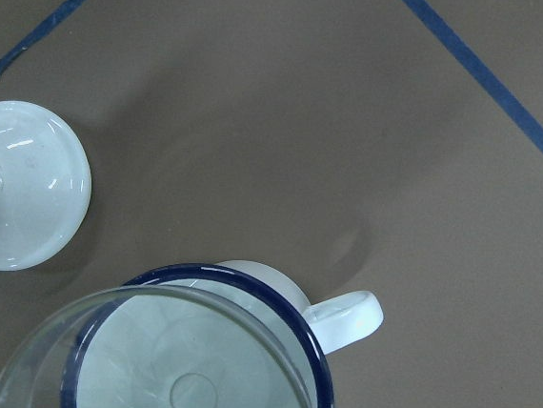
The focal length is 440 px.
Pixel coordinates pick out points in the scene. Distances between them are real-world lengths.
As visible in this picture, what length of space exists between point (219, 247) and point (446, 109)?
0.16m

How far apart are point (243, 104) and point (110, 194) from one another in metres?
0.10

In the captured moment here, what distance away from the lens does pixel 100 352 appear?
19.7 cm

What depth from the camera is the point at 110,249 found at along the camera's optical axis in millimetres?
286

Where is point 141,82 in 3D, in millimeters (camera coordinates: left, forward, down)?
(84, 288, -79)

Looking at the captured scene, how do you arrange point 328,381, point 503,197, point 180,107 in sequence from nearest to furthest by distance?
point 328,381
point 503,197
point 180,107

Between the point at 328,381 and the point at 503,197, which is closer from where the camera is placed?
the point at 328,381

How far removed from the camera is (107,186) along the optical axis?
0.29m

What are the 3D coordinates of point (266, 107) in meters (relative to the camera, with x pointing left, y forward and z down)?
(0.003, 0.276, -0.060)

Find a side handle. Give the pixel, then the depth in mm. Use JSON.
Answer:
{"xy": [347, 318], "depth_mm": 198}

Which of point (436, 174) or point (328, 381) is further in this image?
point (436, 174)

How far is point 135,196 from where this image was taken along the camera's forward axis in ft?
0.94

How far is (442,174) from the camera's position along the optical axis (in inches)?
10.20

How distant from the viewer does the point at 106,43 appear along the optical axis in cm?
29.3

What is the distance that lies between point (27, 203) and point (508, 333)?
293mm

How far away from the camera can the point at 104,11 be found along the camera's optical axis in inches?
11.57

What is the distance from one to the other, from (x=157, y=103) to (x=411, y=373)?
0.23m

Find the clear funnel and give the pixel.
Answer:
(166, 357)

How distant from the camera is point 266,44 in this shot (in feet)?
0.91
